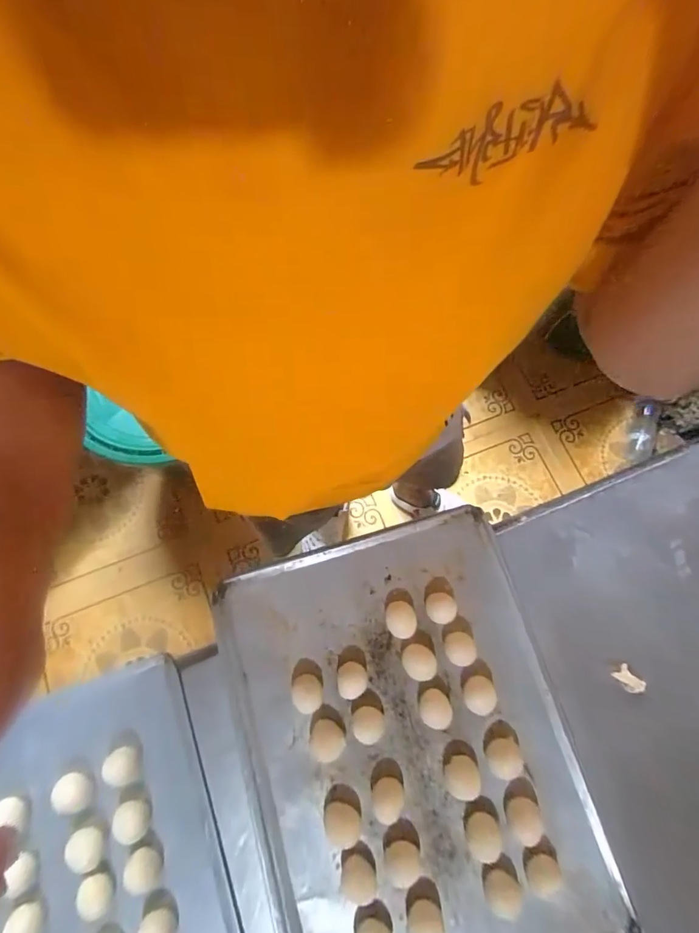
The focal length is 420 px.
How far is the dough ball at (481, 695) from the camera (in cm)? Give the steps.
Edges: (479, 674), (479, 716)
Physical size ~ 4.6 cm
Size in the image = 716 - 674 = 42 px
Distance from the camera = focal length * physical size / size in the image = 420 * 4.6 / 42 = 46.0 cm
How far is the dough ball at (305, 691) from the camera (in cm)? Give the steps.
Edges: (306, 673), (306, 715)
Physical size ~ 4.6 cm
Size in the image = 715 - 673 = 42 px
Distance from the camera = focal length * physical size / size in the image = 420 * 4.6 / 42 = 46.0 cm
